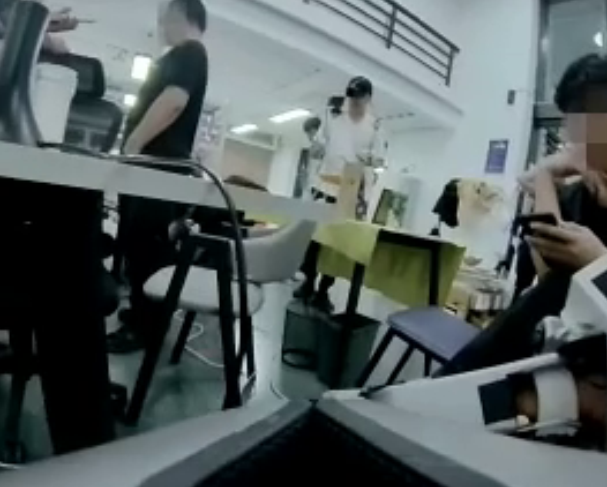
1. How far does the spot at column 393, row 391 lie from the point of view of this shot in m?
0.17
2. Tell me the distance between the camera and the spot at column 435, row 167. Use m.
4.84
3. How far would I have to move to get from the spot at column 395, row 225 to the spot at column 285, row 386 in a straight line in m?
0.95
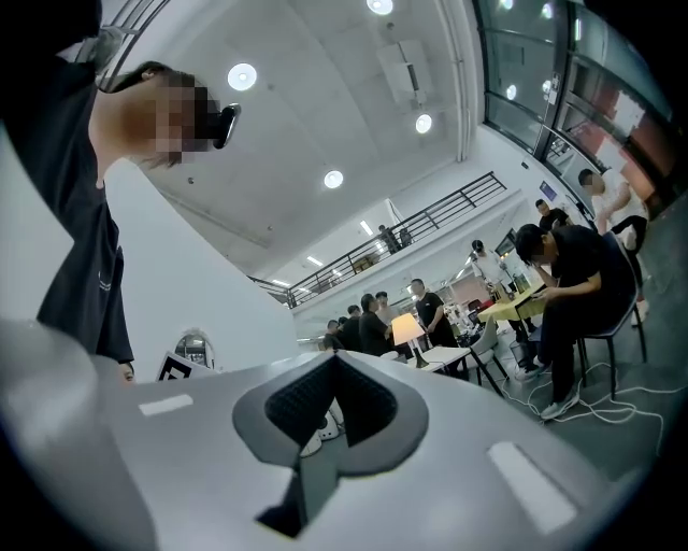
4. How far does the spot at column 367, row 186 lie from the point of view of this shot in m?
5.06
5. Tell me the distance between the camera and the spot at column 354, row 284. Use m.
4.35
6. How far would I have to move to get from the spot at column 324, row 146 to the spot at column 299, row 185 in a straight line in m?
1.38
